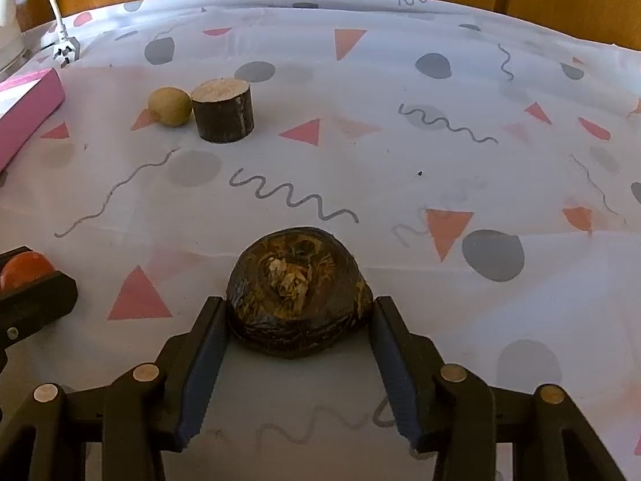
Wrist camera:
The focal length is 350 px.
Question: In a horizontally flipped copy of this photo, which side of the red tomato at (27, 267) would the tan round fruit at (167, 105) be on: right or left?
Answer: left

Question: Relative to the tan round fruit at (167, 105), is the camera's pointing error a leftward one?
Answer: no

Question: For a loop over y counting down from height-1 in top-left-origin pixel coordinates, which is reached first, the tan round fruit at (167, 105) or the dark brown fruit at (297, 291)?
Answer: the dark brown fruit

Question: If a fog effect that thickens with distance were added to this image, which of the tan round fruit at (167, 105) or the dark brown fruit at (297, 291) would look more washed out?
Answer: the tan round fruit

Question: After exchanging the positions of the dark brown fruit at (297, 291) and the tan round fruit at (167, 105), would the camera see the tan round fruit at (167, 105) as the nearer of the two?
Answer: yes

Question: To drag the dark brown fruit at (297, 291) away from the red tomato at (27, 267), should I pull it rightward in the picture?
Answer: yes

